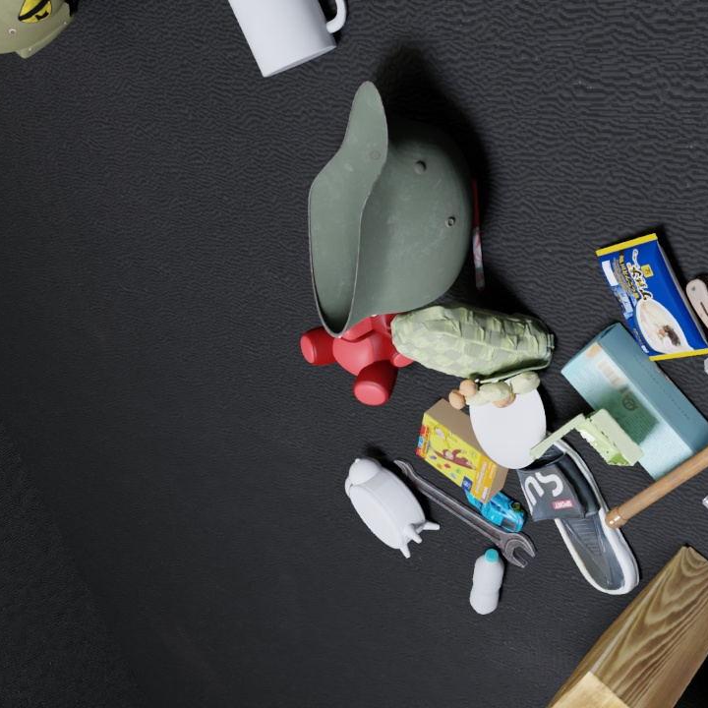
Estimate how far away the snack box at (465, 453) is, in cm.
124.7
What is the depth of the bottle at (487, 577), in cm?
136.5
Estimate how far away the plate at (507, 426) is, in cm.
114.7
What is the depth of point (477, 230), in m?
1.042
